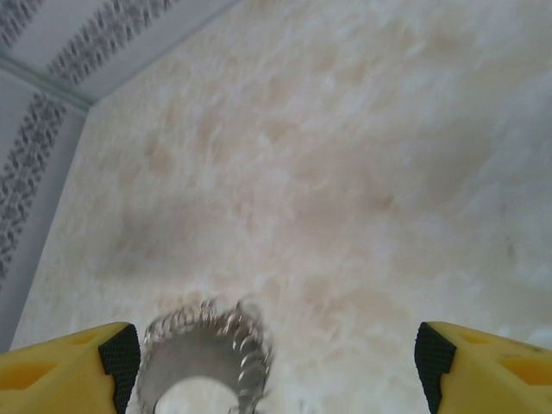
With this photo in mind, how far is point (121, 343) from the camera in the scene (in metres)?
0.09

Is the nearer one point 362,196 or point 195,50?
point 362,196

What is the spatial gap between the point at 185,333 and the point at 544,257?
0.30 meters

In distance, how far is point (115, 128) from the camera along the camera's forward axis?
64.7cm

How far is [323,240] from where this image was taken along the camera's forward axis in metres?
0.27

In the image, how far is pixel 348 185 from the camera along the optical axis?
0.885 feet

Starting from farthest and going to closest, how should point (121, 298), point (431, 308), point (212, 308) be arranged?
point (121, 298) > point (212, 308) > point (431, 308)

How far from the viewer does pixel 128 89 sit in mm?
668

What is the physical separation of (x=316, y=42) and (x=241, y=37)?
14.4 cm

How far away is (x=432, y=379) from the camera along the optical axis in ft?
0.28

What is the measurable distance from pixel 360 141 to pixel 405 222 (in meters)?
0.08

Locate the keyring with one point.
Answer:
(203, 354)

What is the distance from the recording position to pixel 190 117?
47.0cm

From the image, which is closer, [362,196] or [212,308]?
[362,196]

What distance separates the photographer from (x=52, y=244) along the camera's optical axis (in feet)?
2.18

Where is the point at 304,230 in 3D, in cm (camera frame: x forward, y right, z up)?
(28.2, 2.4, -1.7)

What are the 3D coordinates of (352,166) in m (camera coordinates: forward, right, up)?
(0.272, 0.061, 0.035)

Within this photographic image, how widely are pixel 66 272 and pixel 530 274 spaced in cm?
63.5
